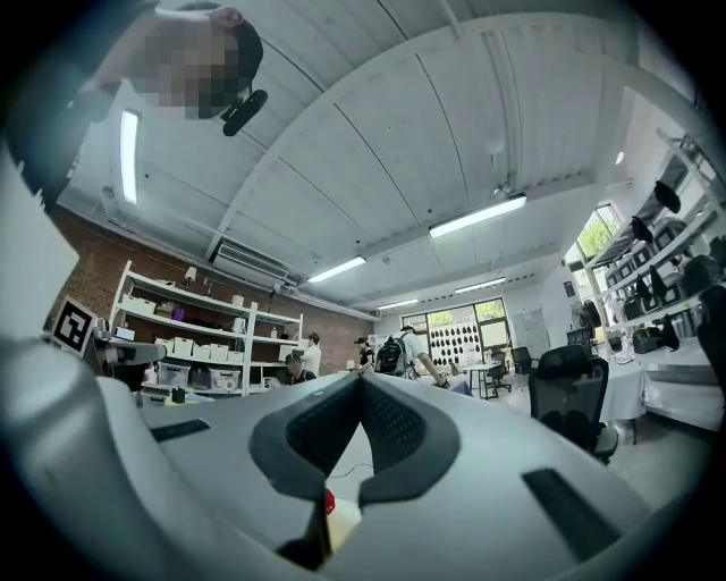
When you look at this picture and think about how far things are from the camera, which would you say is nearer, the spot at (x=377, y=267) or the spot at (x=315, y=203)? The spot at (x=315, y=203) is closest.
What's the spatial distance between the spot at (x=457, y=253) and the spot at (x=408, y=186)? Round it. About 1.9 m apart.
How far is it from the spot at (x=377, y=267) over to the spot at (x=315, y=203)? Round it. About 1.9 m.
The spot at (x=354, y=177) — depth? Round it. The depth is 1.7 m.
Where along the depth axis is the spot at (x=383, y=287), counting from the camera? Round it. Looks like 4.6 m.
